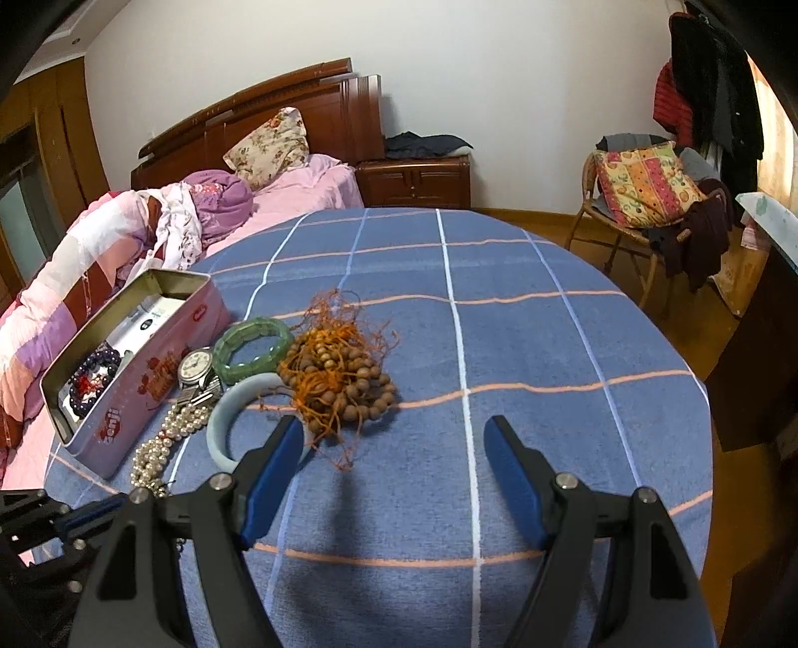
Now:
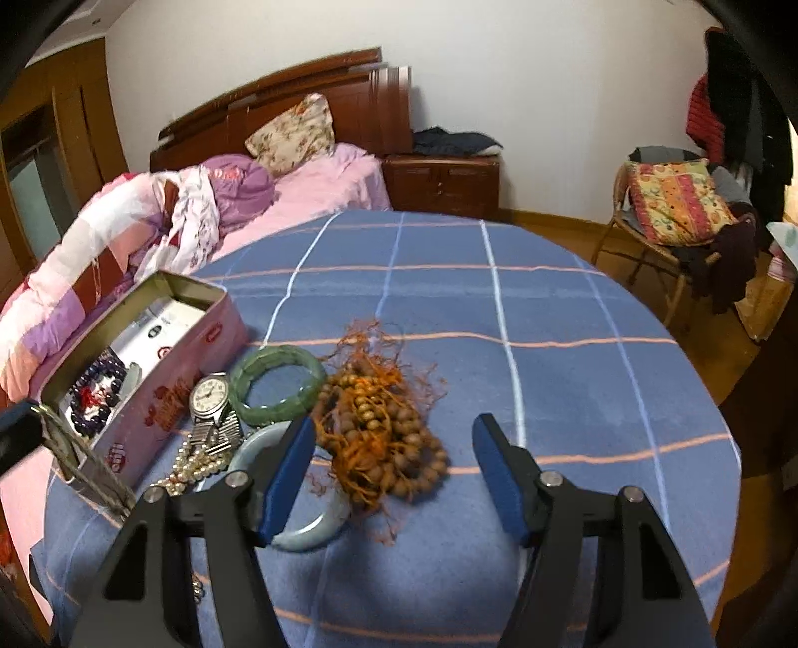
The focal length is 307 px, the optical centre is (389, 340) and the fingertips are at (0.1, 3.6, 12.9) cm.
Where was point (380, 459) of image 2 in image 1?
[334, 388]
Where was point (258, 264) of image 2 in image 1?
[237, 260]
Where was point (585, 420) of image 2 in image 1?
[529, 357]
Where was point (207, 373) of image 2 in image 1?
[193, 348]
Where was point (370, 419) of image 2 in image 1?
[326, 359]
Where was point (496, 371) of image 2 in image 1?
[442, 323]
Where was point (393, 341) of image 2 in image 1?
[352, 307]
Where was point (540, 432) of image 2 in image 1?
[481, 366]
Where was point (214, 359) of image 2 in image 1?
[200, 337]
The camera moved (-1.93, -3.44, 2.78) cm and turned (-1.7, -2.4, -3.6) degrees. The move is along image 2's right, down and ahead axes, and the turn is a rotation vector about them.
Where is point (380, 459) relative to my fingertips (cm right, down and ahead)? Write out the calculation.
Same point in image 1: (334, 388)
Lens distortion: small
Without the rotation = (334, 388) rotated by (1.7, 2.4, 3.6) degrees = (345, 375)
Shift in y = 375 - 459 = -84 px
Pixels from centre = 375 - 340 = 35 px
Depth = (focal length × move down - pixels from centre × move ahead) / shift = (307 × (-3.44) - 35 × 2.78) / (-84) = (-1056.08 - 97.3) / (-84) = -1153.38 / (-84) = 13.7 cm
Right of the camera ≈ -0.4 cm
Down from the camera ≈ 5.6 cm
From the fingertips = (right, down, depth) - fingertips = (-0.4, 5.6, 13.7) - (0.1, 3.6, 12.9) = (-0.5, 2.0, 0.8) cm
Between the fingers? no
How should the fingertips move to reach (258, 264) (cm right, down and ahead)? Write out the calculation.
Same point in image 1: (237, 260)
Lens distortion: too large to triangulate
Depth by eye ≈ 30.4 cm
Right of the camera ≈ -14.1 cm
Down from the camera ≈ -8.3 cm
From the fingertips = (right, down, depth) - fingertips = (-14.1, -8.3, 30.4) - (0.1, 3.6, 12.9) = (-14.2, -11.9, 17.5) cm
Between the fingers? no
